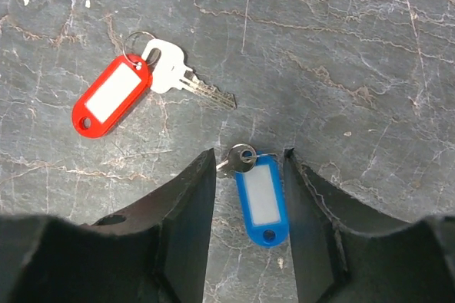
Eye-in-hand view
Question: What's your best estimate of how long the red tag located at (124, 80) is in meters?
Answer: 0.049 m

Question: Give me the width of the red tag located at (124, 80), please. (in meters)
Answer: 0.022 m

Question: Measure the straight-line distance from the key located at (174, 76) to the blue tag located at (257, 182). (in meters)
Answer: 0.067 m

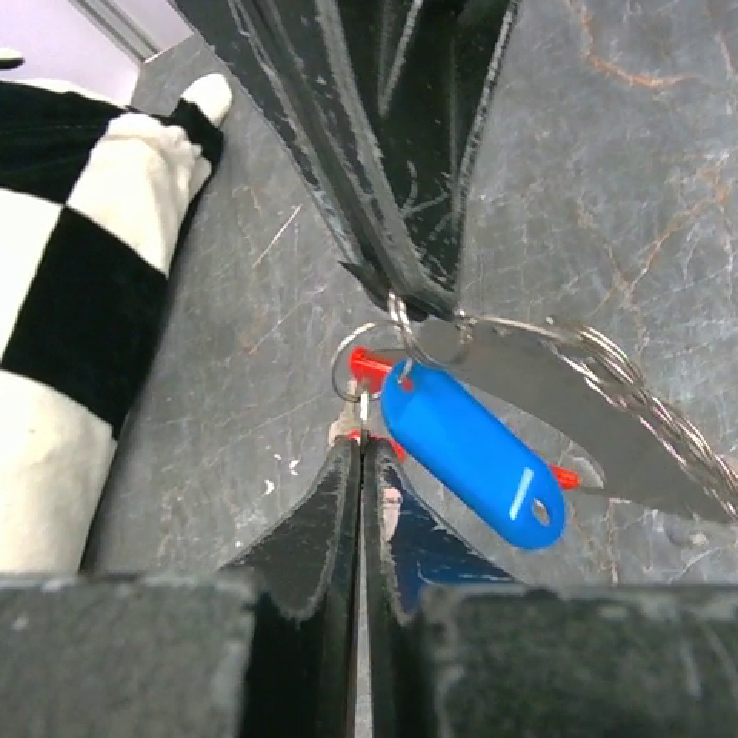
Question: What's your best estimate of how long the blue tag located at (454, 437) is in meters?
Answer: 0.048 m

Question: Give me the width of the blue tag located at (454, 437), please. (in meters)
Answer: 0.016 m

